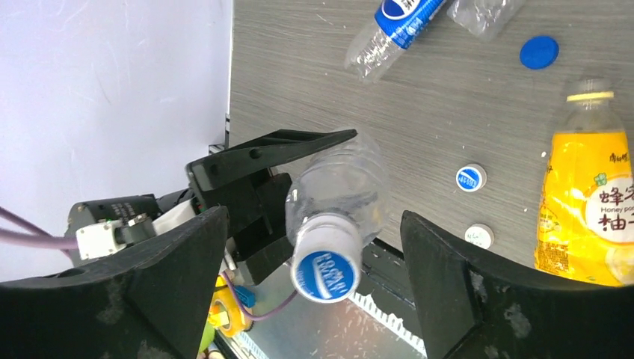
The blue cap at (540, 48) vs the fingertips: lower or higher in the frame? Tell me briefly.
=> In the frame, the blue cap at (540, 48) appears higher than the fingertips.
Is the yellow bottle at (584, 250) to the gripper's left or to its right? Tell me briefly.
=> The yellow bottle at (584, 250)? right.
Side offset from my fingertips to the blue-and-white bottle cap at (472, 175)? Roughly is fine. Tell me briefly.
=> About 7 inches right, I think.
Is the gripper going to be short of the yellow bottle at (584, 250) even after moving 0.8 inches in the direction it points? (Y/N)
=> Y
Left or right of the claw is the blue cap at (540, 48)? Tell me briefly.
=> It's right for the blue cap at (540, 48).
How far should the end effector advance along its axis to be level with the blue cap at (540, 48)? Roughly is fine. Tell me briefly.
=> 8 inches forward.
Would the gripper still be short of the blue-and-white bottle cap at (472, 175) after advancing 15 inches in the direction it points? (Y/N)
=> N
